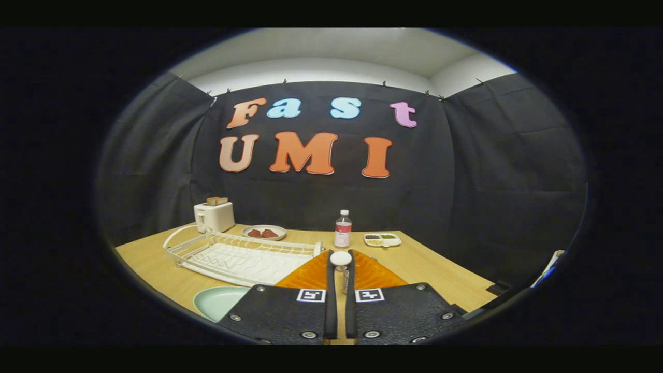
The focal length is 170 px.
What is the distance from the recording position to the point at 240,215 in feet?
2.85

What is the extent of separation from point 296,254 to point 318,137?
65.8cm

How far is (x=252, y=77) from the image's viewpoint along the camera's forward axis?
0.92 metres

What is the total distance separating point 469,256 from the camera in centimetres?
66.2

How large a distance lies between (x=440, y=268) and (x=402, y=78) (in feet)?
4.53

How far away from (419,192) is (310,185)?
58.3cm

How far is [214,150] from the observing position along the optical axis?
2.858 ft

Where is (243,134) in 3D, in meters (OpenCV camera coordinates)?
(-0.557, -0.405, 0.861)

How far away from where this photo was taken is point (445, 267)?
388 millimetres

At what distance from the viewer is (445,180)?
2.709ft

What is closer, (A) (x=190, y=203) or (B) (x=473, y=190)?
(B) (x=473, y=190)

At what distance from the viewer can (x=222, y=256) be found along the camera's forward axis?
1.403 feet

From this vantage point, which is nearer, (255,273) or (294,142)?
(255,273)

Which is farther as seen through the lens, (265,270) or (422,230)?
(422,230)

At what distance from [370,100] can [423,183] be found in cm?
62.1

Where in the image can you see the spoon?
(341, 259)

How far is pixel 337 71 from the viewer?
3.022ft

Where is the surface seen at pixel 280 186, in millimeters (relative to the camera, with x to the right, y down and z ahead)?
(-287, -40, 856)
